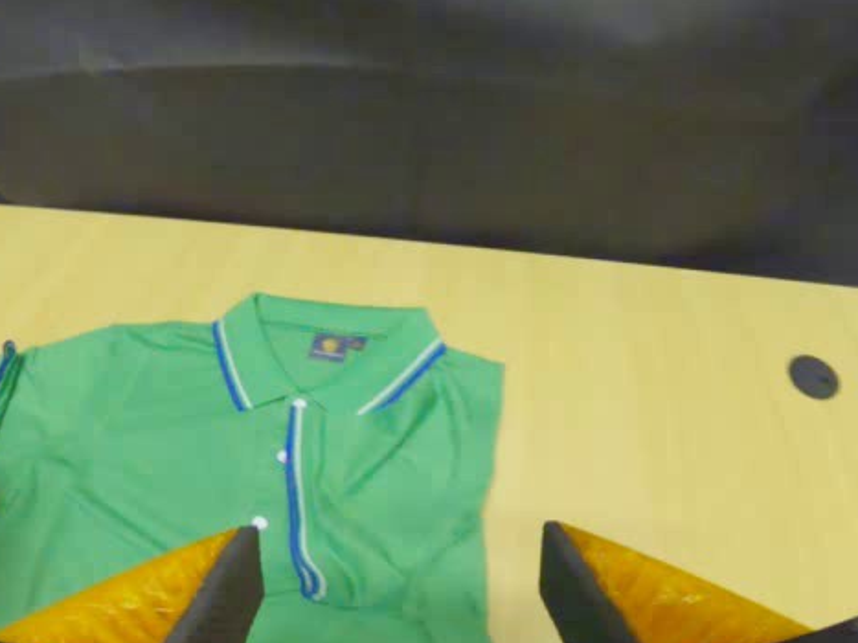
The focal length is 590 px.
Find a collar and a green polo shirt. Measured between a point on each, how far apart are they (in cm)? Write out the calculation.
Collar: pixel (392, 362), depth ≈ 43.1 cm
Green polo shirt: pixel (293, 417), depth ≈ 38.7 cm
Gap in the image plane ≈ 7.7 cm
Depth gap = 43.1 − 38.7 = 4.4 cm
Total distance = √(gap in the image plane² + depth gap²) = √(7.7² + 4.4²) = 8.9 cm
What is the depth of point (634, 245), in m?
0.532
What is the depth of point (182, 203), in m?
0.590
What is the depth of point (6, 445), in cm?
35.7
